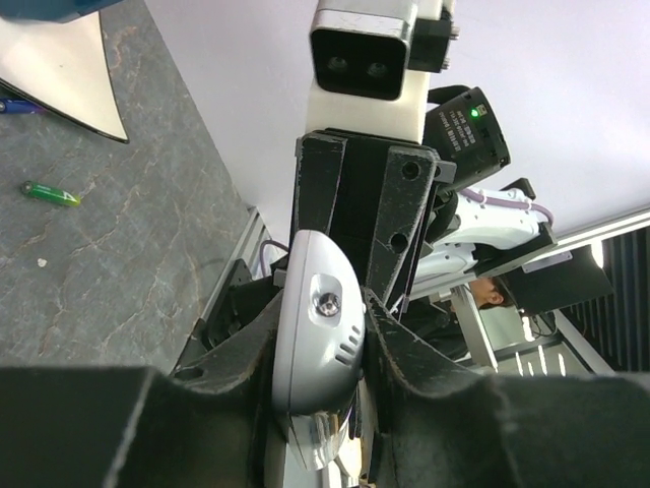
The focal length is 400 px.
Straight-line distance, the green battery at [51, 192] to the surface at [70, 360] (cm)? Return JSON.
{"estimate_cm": 12.5}

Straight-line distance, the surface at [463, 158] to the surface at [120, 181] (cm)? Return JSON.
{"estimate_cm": 33.3}

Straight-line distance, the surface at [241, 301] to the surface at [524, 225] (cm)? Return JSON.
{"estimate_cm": 35.7}

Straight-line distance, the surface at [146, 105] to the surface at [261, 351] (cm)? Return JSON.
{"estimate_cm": 51.6}

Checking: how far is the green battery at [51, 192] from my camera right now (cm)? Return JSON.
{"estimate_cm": 29.6}

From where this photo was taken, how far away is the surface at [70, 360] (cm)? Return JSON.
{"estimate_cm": 27.6}

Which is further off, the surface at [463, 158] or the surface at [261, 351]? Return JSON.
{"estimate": "surface at [463, 158]"}

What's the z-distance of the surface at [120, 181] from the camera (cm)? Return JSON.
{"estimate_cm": 40.0}

